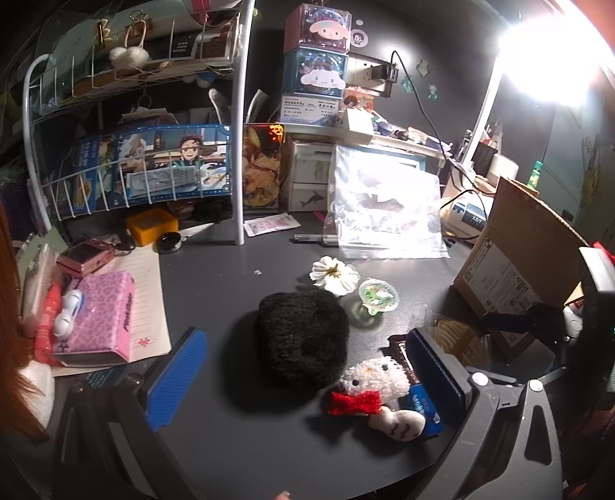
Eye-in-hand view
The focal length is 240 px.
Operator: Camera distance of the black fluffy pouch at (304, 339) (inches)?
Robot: 6.8 inches
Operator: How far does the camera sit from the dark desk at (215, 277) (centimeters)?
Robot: 27.7 centimeters
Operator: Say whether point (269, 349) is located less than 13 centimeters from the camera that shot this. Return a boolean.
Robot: false
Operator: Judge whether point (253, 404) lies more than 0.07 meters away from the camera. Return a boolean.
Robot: true
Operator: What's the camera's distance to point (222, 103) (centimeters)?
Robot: 32.8 centimeters
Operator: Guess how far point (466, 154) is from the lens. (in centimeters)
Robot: 41.9 centimeters
